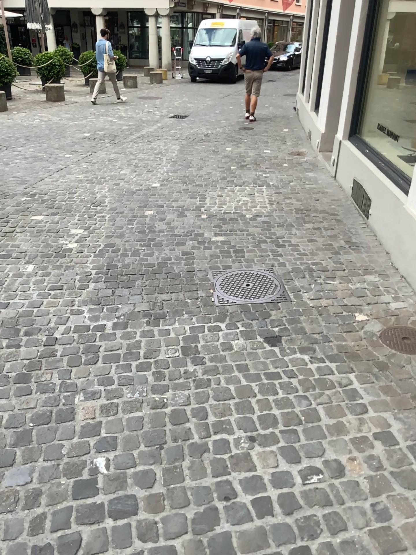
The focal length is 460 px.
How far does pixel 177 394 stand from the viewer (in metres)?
2.25

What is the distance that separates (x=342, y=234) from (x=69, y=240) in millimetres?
2404

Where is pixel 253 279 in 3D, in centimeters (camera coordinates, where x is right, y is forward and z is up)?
(34, 335, -6)

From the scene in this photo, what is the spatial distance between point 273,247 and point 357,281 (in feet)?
2.69

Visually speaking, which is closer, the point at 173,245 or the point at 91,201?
the point at 173,245

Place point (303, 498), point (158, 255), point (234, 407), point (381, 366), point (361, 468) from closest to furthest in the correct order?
point (303, 498), point (361, 468), point (234, 407), point (381, 366), point (158, 255)

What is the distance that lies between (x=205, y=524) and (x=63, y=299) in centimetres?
189

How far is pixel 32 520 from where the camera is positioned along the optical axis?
166 cm

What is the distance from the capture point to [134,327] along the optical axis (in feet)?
9.18

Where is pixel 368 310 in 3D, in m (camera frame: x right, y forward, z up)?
(1.04, 2.97, -0.25)

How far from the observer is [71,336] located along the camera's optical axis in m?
2.71

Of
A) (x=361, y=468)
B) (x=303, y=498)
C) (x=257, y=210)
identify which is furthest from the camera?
(x=257, y=210)

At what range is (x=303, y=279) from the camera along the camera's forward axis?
335 cm

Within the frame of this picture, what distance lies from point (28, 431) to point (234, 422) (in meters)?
0.91

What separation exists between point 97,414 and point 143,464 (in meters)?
0.38

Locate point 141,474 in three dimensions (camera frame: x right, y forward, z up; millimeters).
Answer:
(-263, 1824, -806)

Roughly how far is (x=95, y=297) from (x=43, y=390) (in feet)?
3.13

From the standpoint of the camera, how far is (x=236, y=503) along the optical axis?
171 centimetres

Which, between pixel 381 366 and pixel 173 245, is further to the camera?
pixel 173 245

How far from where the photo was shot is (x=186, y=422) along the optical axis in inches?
81.8

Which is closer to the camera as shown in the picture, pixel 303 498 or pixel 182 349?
pixel 303 498

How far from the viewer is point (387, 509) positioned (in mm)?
1684

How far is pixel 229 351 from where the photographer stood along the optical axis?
2.57m
